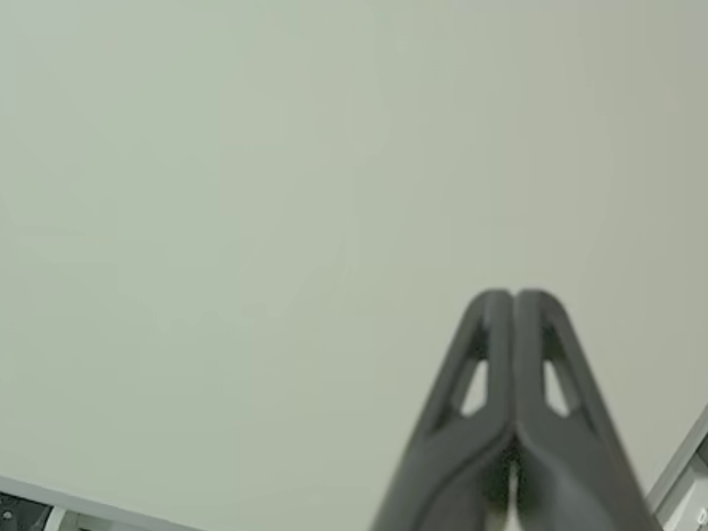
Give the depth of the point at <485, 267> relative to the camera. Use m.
about 0.786 metres

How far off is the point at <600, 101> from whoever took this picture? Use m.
about 0.691 metres

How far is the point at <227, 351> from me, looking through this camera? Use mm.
about 876 millimetres

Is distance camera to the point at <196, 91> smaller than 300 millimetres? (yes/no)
no

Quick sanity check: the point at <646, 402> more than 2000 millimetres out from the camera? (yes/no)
no

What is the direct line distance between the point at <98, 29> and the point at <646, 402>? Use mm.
about 659 millimetres

